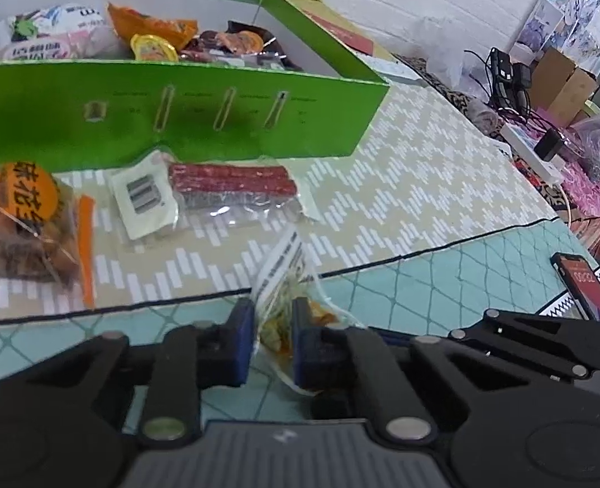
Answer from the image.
Query: dist the point at (269, 182) to the point at (533, 351)? In centimeters, please. A rough figure will do. Tell me briefly.
Result: Around 17 centimeters, point to point.
Query: Distance to the point at (296, 209) exceeds distance to the point at (256, 428) by how much? In centimeters, please. A rough figure will do. Answer in a sentence.
Result: The gap is 20 centimeters.
Query: Give the depth of the point at (213, 364) relative to the camera. In centimeters, please. A rough figure will do. Tell me briefly.
Result: Depth: 9 centimeters.
Query: Is it the point at (434, 427) or the point at (134, 220) that's closer to the camera? Answer in a sentence.
Result: I'd say the point at (434, 427).
